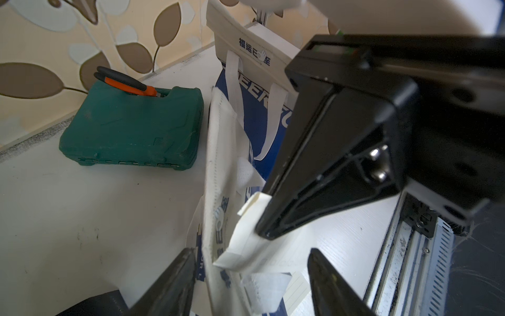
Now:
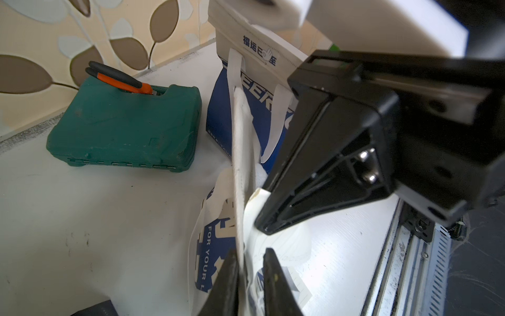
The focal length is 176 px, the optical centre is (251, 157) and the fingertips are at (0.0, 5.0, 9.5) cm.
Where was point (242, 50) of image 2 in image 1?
[239, 52]
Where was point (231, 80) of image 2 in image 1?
[229, 80]
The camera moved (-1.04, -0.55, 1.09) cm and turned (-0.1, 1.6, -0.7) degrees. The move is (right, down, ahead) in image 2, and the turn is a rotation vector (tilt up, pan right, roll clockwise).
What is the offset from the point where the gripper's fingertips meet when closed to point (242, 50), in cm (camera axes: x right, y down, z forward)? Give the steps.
Same point in image 1: (239, 52)
Lens distortion: small
Corrected for the turn = (239, 52) rotated by (0.1, -1.6, 0.7) degrees = (235, 51)
Disparity in x = 235 - 242 = -7 px, too small to triangulate
Estimated depth: about 22.6 cm
Right of the camera: about -1.2 cm
Down from the camera: about -12.8 cm
From the fingertips = (right, down, depth) - fingertips = (-1.2, -12.8, 22.6) - (0.0, 5.0, 9.5) = (-1.2, -17.8, 13.1) cm
Between the fingers? no
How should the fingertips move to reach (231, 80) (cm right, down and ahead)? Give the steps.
Same point in image 1: (229, 80)
Lens distortion: small
Corrected for the turn = (229, 80) rotated by (0.1, -1.6, 0.7) degrees = (225, 79)
Disparity in x = 225 - 231 = -6 px, too small to triangulate
Estimated depth: about 26.6 cm
Right of the camera: about -3.2 cm
Down from the camera: about -10.9 cm
From the fingertips = (right, down, depth) - fingertips = (-3.2, -10.9, 26.6) - (0.0, 5.0, 9.5) = (-3.2, -15.9, 17.1) cm
Between the fingers? no
